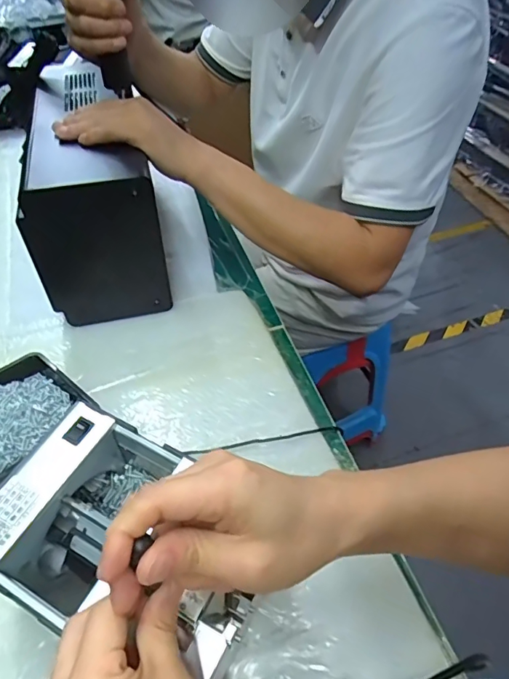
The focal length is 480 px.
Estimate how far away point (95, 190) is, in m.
0.556
